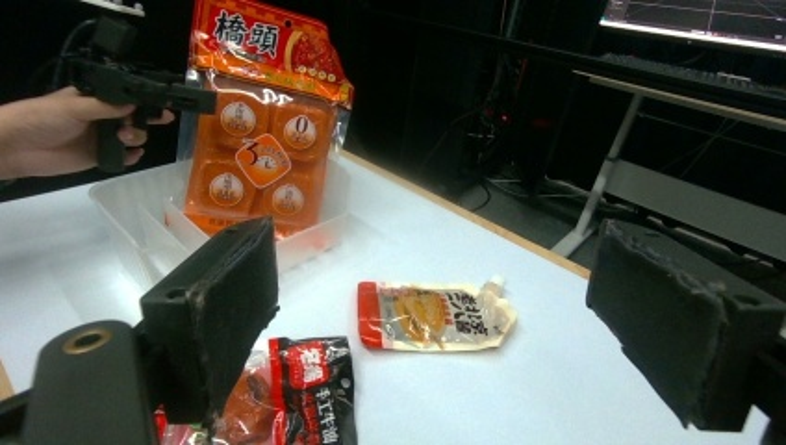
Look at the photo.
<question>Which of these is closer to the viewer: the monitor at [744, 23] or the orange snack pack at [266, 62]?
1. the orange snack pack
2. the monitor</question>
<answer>1</answer>
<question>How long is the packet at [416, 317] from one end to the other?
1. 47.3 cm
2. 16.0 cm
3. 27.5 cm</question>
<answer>2</answer>
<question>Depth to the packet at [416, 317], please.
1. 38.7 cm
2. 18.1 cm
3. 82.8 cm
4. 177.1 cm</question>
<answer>1</answer>
